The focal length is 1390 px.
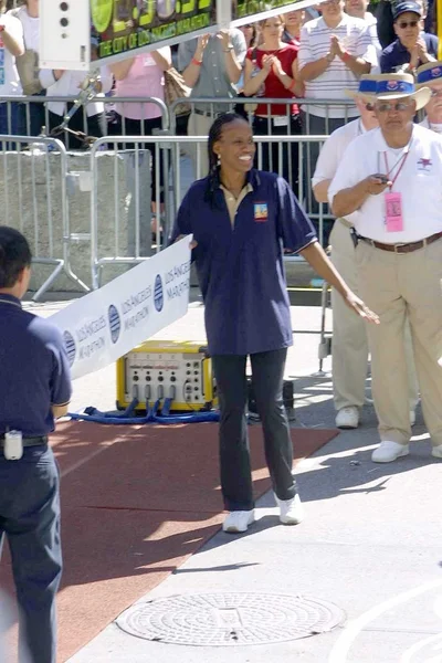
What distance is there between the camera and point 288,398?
28.2 feet

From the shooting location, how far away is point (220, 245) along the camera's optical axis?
21.2 feet

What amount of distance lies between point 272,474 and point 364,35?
6732 millimetres

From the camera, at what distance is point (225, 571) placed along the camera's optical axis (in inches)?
236

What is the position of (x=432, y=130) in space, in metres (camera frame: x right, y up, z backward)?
(1.26, 1.19, -8.23)

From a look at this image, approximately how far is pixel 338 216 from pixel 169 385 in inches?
73.7

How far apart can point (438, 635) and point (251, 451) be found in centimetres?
291

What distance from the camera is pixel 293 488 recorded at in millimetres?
6613

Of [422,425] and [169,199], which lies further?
[169,199]

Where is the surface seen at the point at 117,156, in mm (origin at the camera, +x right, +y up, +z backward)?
(-905, 1534, -12148)

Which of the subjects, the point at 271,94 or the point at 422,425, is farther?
the point at 271,94

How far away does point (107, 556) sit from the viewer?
20.5 ft

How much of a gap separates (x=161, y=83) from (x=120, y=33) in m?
6.60

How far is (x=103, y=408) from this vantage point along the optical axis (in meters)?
9.03

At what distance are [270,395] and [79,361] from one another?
0.90 metres

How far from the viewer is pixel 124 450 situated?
26.4 ft

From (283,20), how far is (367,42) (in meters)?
1.71

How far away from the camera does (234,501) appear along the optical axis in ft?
21.5

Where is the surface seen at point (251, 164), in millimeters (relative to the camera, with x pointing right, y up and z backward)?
(141, 777, -6441)

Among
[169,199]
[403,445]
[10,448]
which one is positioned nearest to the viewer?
[10,448]

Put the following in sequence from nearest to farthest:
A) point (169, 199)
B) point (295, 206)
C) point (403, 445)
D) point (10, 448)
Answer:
point (10, 448) < point (295, 206) < point (403, 445) < point (169, 199)

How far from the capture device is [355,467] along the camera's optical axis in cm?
759

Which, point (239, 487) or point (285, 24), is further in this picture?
point (285, 24)
